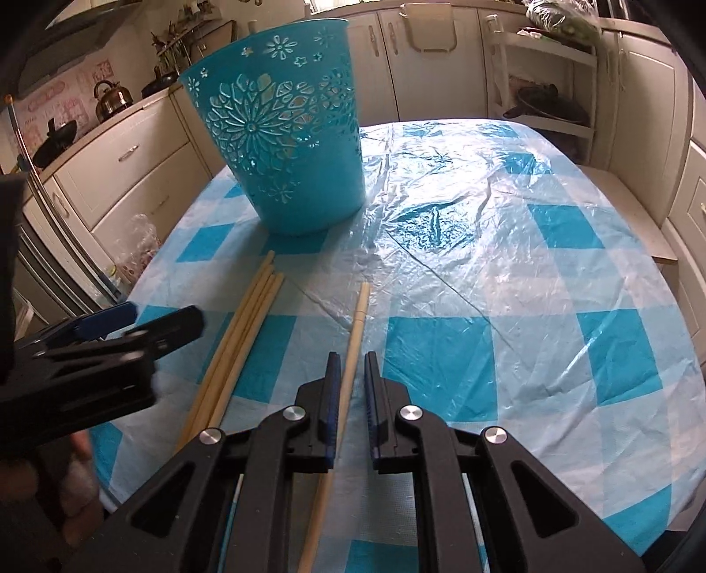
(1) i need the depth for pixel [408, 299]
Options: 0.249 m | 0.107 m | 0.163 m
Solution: 0.163 m
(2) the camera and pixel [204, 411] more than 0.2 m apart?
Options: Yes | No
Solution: No
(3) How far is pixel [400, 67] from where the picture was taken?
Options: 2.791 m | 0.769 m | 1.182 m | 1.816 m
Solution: 0.769 m
